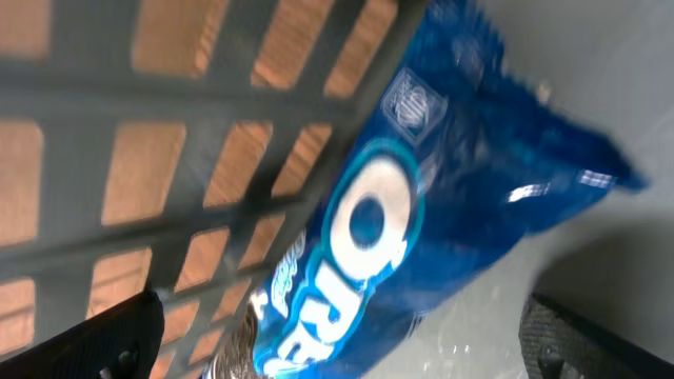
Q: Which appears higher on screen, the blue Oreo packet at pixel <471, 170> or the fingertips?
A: The blue Oreo packet at pixel <471, 170> is higher in the photo.
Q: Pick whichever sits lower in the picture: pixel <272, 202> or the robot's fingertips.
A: The robot's fingertips are lower in the picture.
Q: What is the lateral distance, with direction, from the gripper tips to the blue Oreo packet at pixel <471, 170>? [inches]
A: Just about 1.3 in to the right.
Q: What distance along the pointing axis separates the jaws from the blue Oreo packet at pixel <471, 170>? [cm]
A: 0.8 cm forward.
